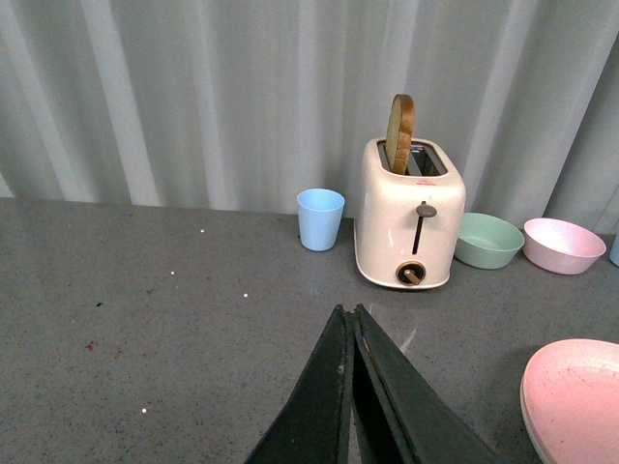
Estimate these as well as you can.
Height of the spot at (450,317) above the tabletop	0 millimeters.
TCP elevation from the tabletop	282 millimeters.
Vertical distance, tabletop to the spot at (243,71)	259 millimeters.
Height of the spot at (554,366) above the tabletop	21 millimeters.
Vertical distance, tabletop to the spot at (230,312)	0 millimeters.
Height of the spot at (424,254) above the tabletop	74 millimeters.
